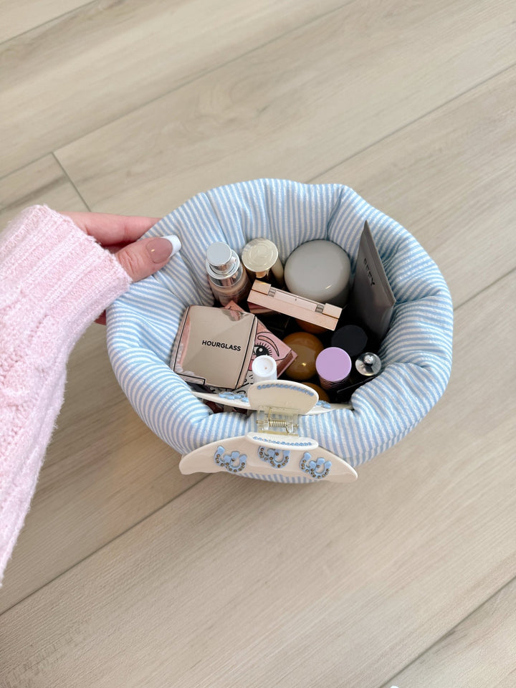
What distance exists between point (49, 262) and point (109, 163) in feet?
1.03

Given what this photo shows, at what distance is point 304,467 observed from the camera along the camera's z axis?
0.45 meters

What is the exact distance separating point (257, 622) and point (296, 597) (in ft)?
0.15

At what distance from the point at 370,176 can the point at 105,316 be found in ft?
1.25

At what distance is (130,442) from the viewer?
63 centimetres

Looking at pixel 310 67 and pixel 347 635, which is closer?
pixel 347 635

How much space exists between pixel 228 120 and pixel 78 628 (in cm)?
64

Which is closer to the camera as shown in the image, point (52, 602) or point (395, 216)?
point (52, 602)

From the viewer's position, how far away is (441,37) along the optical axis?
29.7 inches

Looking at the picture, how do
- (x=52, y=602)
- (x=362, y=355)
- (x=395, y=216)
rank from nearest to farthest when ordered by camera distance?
1. (x=362, y=355)
2. (x=52, y=602)
3. (x=395, y=216)

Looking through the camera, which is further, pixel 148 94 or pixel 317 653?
pixel 148 94

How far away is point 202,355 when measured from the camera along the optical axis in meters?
0.52

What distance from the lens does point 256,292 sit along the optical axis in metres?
0.52

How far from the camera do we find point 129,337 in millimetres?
487

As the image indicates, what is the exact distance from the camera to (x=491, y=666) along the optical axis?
1.80ft

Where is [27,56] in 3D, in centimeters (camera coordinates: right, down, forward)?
(-33, -41, 79)

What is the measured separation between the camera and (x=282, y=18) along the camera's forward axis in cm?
77

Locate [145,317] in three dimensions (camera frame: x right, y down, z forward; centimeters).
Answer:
(-11, -2, 52)

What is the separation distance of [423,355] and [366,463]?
195 millimetres

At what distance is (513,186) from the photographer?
70 cm

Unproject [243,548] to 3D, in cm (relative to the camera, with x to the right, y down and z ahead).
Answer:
(-2, 22, 59)

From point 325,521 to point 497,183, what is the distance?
471 millimetres

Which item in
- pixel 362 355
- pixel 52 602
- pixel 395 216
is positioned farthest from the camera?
pixel 395 216
